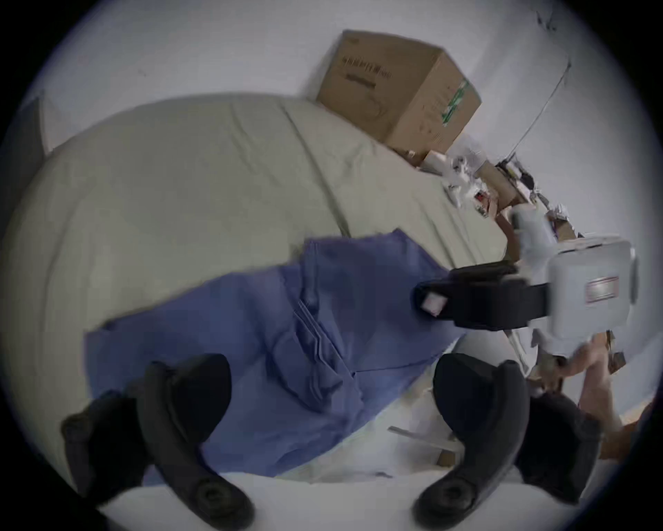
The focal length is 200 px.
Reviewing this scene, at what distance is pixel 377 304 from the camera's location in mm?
181

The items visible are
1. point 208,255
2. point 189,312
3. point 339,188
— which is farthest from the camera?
point 339,188

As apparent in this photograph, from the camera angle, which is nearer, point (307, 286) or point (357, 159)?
point (307, 286)

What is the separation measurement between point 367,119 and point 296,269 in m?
0.789

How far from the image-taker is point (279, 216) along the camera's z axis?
250mm

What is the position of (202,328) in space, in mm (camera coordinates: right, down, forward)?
(-103, 49, 130)

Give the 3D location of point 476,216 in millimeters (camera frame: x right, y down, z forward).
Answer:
(577, -201, 632)

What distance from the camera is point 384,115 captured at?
592 mm

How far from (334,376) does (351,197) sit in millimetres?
290

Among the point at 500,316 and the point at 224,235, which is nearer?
the point at 500,316

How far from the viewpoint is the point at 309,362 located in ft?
0.457

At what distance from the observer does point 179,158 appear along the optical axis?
0.245 metres

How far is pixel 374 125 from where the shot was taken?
25.41 inches

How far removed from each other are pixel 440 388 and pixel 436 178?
81.7 centimetres

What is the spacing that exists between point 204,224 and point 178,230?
34 millimetres

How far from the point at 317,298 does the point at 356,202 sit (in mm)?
223

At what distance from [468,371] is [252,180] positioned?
32.8 cm

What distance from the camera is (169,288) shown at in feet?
0.489

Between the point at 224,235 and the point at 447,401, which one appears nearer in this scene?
the point at 447,401

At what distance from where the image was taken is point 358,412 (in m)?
0.127

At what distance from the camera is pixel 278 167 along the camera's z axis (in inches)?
12.27

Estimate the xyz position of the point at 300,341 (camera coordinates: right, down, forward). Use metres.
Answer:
(-0.025, 0.059, 0.149)

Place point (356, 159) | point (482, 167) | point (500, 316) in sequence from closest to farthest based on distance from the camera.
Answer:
point (500, 316), point (356, 159), point (482, 167)
